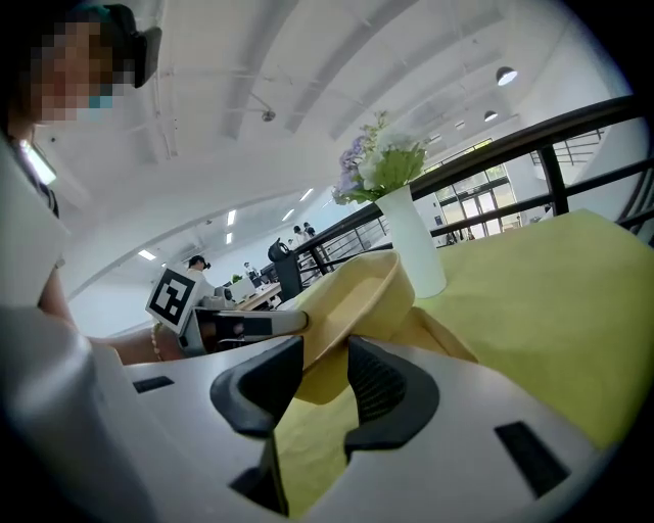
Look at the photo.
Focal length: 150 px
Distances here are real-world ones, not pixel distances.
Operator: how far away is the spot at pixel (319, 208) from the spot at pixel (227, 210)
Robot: 3.68 metres
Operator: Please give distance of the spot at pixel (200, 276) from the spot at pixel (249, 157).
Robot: 3.32 metres
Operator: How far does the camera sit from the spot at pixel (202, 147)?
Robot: 1.93 metres
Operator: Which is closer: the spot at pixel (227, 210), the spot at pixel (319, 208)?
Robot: the spot at pixel (227, 210)
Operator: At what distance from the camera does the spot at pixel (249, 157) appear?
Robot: 2.47 metres
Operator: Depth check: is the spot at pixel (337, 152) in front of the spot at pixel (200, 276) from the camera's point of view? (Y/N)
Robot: N
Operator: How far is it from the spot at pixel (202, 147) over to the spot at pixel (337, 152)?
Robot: 3.44 metres
